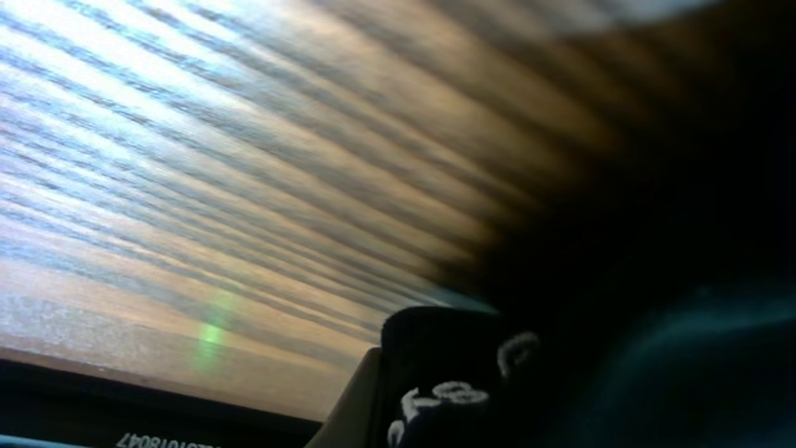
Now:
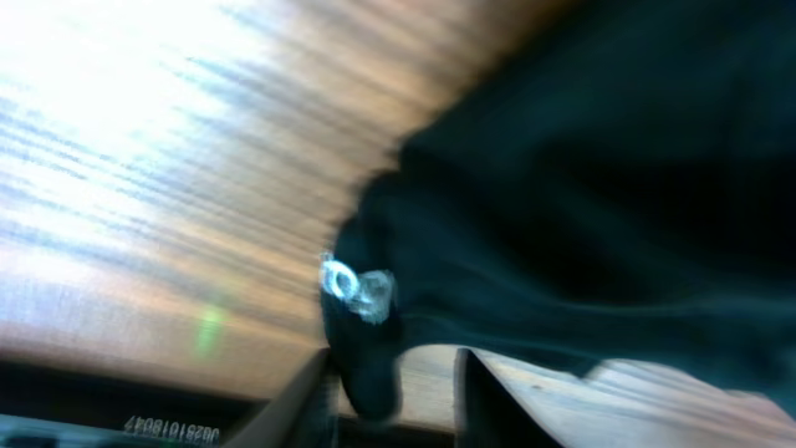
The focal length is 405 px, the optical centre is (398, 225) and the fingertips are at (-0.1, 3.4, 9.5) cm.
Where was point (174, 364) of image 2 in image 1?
[174, 377]
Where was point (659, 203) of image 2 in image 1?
out of view
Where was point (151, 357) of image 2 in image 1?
[148, 371]
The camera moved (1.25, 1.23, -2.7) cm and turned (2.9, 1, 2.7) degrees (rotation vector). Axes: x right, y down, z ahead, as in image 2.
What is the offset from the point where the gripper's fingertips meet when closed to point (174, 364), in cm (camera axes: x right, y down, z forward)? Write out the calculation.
In image 1: (174, 377)
Lens distortion: small
Corrected for the turn = (174, 377) rotated by (-2.9, -1, -2.7) degrees = (168, 413)
Shift in y = 413 - 364 = 49 px
Pixels from centre = 413 - 225 = 188 px
Depth = (focal length · move down - pixels from centre · move ahead) / shift = (405 · 1.23 - 188 · (-2.7)) / 49 = (498.15 - (-507.6)) / 49 = 1005.75 / 49 = 20.5 cm
Right of the camera = (x - centre x) · depth / focal length = (174 - 398) · 20.5 / 405 = -11.3 cm
Down from the camera = (y - centre y) · depth / focal length = (364 - 225) · 20.5 / 405 = 7.0 cm
Offset = (right, down, depth) - fingertips = (-11.3, 7.0, 20.5) - (-0.1, 3.4, 9.5) = (-11.2, 3.6, 11.0) cm
Between the fingers? no
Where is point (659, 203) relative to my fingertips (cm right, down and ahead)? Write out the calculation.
In image 1: out of view, so can't triangulate
Depth by eye ≈ 10.5 cm
Right of the camera = (x - centre x) · depth / focal length = (659 - 398) · 10.5 / 405 = 6.8 cm
Down from the camera = (y - centre y) · depth / focal length = (203 - 225) · 10.5 / 405 = -0.6 cm
Offset = (right, down, depth) - fingertips = (6.8, -0.6, 10.5) - (-0.1, 3.4, 9.5) = (6.9, -4.0, 1.0) cm
Between the fingers? no
